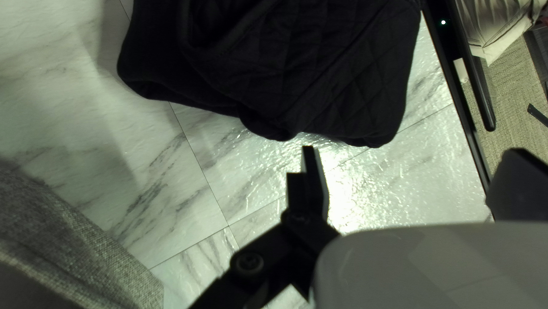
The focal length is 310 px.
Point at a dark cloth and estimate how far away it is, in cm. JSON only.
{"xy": [292, 64], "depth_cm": 20.5}
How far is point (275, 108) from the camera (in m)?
0.201
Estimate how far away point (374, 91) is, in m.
0.239
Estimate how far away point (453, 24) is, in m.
0.366
